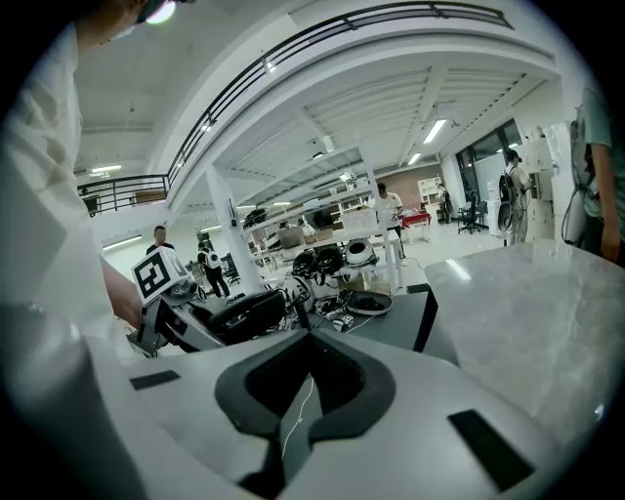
Input: distance from camera to the spot at x=375, y=216? No need to be exact. Write numbers in words.
Output: One hundred thirty-two centimetres.
Input: Can you tell me whether the spot at x=437, y=204 or the spot at x=311, y=263 is closer to the camera?
Output: The spot at x=311, y=263.
Input: Give me the direct distance from the spot at x=311, y=263 to the spot at x=433, y=281. No need to be exact. Write numbers in words.
Output: One hundred sixty centimetres.
Input: Relative to the camera, is the spot at x=188, y=322 nearer than the spot at x=317, y=189?
Output: Yes.
Input: The spot at x=433, y=281 — depth? No need to be exact. Write numbers in words.
Output: Thirty-two centimetres.
Input: Along the viewing direction, how far away is the spot at x=398, y=268? No need to be exact. Write numbers in words.
Output: One hundred ninety centimetres.
